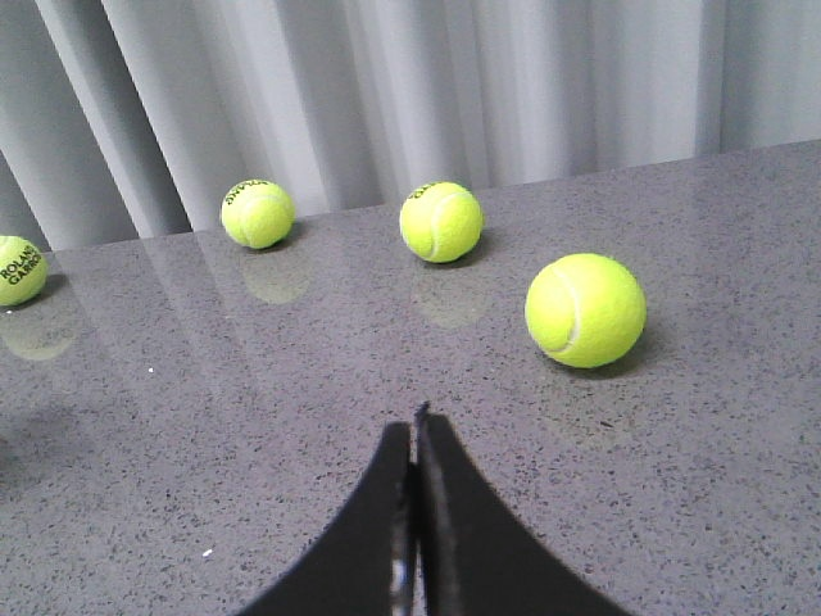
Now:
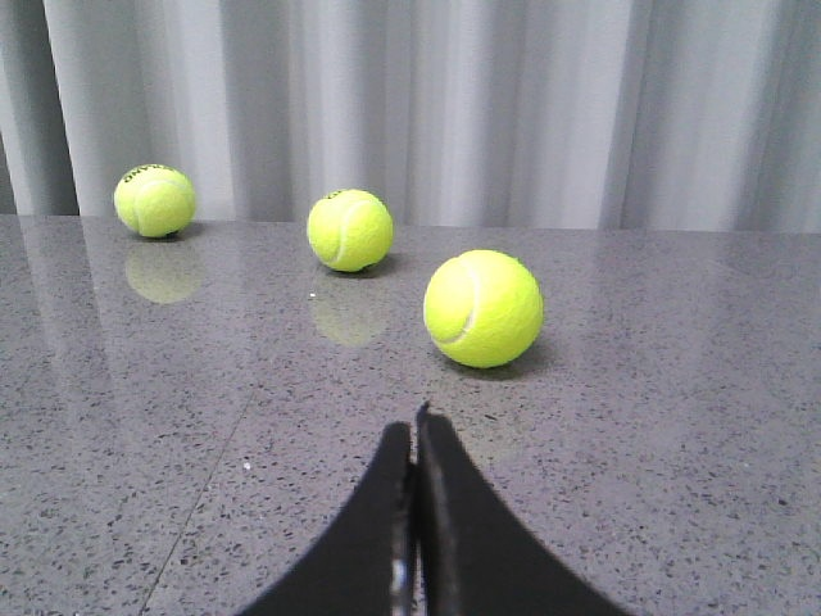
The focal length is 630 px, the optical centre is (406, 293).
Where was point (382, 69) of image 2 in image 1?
[445, 35]
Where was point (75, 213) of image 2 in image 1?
[188, 229]
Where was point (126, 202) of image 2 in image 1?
[233, 223]
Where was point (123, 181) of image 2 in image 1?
[226, 203]
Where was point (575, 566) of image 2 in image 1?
[702, 585]
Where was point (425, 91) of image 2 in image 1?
[492, 48]
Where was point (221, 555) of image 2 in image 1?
hidden
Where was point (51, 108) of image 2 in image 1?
[146, 135]
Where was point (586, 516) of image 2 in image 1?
[709, 529]
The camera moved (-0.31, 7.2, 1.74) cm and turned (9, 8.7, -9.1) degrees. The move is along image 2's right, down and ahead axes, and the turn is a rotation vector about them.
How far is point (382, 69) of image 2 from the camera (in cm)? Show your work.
Match in image 1: (445, 35)
Lens distortion: small
Corrected for the turn = (445, 35) rotated by (-9, -8.7, 9.1) degrees = (381, 146)
Parallax in y = 146 − 69 = 77 px
Pixels from centre = 146 − 293 = -147 px
Depth = (focal length × move down − pixels from centre × move ahead) / parallax = (630 × 7.2 − (-147) × 1.74) / 77 = (4536 − (-255.78)) / 77 = 4791.78 / 77 = 62.2 cm
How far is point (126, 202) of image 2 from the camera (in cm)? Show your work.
Match in image 1: (233, 223)
Lens distortion: small
Corrected for the turn = (233, 223) rotated by (-9, -8.7, 9.1) degrees = (133, 285)
Parallax in y = 285 − 202 = 83 px
Pixels from centre = 285 − 293 = -8 px
Depth = (focal length × move down − pixels from centre × move ahead) / parallax = (630 × 7.2 − (-8) × 1.74) / 83 = (4536 − (-13.92)) / 83 = 4549.92 / 83 = 54.8 cm
